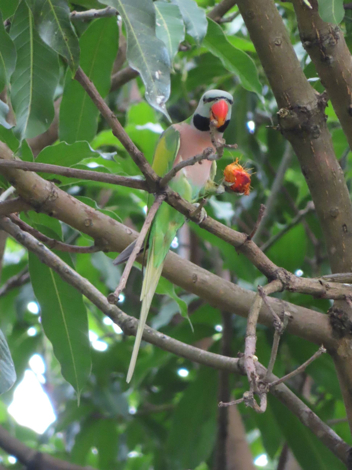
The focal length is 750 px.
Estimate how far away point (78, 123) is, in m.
0.940
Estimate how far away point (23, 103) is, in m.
0.736
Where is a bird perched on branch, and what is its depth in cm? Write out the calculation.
Position in the image: (182, 183)
Endpoints: (128, 381), (212, 90)
Size in the image = sqrt((212 - 128)^2 + (381 - 90)^2) = 303 px
True size: about 36.2 cm
Depth = focal length * true size / size in the image = 750 * 36.2 / 303 = 89.6 cm
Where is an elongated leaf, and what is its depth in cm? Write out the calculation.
Position in the image: (62, 318)
Endpoints: (41, 225), (79, 396)
Size in the image = sqrt((79 - 41)^2 + (396 - 225)^2) = 175 px
True size: about 20.9 cm
Depth = focal length * true size / size in the image = 750 * 20.9 / 175 = 89.6 cm
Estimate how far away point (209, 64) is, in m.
1.217
